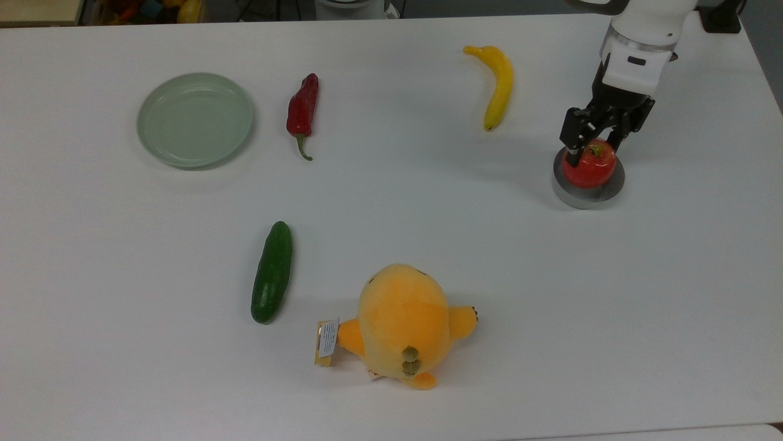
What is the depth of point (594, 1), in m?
0.672
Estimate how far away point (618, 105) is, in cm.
75.4
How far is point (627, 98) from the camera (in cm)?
74.4
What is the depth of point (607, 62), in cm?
68.8
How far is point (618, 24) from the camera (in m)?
0.691
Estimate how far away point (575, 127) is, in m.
0.782
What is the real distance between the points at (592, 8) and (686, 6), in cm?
10.5
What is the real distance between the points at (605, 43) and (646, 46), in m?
0.053
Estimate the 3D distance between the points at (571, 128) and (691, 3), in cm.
21.3
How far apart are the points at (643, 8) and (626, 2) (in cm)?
2.1
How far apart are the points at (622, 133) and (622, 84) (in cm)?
17.7
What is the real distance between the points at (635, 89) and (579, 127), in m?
0.115
